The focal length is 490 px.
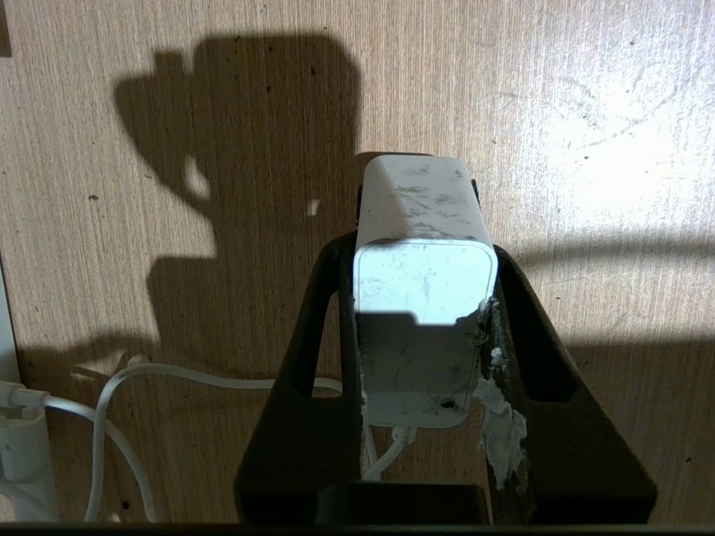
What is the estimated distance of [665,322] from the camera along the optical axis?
16.6cm

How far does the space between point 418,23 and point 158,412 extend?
171 millimetres

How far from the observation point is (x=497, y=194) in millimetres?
159

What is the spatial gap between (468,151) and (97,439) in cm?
17.9

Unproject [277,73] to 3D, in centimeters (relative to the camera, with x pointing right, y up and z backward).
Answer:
(-2.5, 6.2, -15.5)

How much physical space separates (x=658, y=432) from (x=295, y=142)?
168 millimetres

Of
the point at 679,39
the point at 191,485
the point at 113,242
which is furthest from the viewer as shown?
the point at 191,485

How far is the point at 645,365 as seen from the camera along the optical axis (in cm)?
17.1

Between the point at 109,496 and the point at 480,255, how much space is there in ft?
0.662

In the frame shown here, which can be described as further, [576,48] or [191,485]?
[191,485]

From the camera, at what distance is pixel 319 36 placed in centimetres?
15.2

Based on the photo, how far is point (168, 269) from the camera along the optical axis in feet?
0.575

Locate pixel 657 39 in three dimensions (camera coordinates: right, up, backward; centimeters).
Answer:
(8.9, 6.8, -14.0)

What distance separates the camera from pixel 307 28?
152 mm

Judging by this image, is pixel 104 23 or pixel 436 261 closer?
pixel 436 261

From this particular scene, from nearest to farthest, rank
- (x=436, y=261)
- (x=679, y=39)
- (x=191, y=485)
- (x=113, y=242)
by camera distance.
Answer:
(x=436, y=261), (x=679, y=39), (x=113, y=242), (x=191, y=485)

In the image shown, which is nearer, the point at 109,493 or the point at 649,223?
the point at 649,223

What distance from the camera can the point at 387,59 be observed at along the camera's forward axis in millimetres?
151

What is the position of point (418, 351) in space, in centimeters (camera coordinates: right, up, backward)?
(1.4, -1.8, -10.7)

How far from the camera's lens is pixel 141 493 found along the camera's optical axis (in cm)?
20.6

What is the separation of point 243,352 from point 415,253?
10.7cm

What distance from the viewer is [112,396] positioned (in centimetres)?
19.6

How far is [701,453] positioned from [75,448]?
24.7 cm
